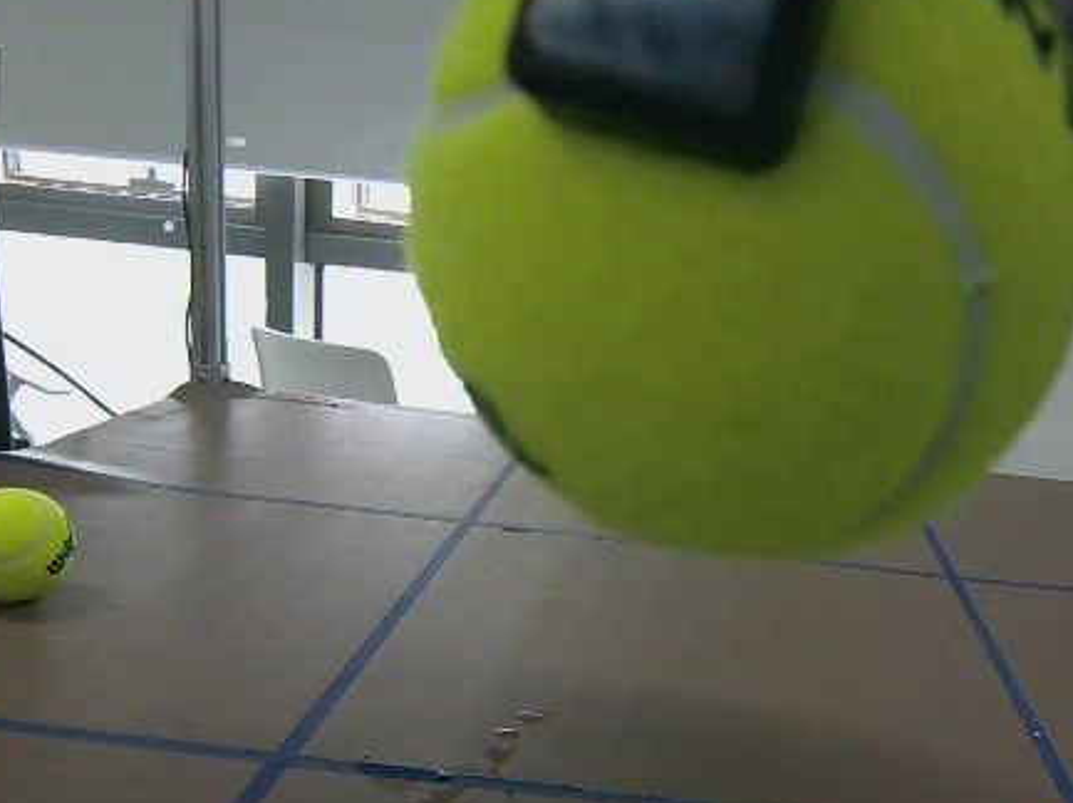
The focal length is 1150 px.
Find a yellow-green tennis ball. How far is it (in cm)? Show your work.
Pixel: (13, 539)
Edges: (12, 489), (12, 601)
Size in the image = 601 - 489 = 112 px
Actual size ≈ 6.7 cm
Distance = focal length · actual size / size in the image = 1150 · 6.7 / 112 = 68.8 cm
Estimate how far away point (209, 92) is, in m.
1.22
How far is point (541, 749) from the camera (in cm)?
59.4
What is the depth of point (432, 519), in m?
0.94
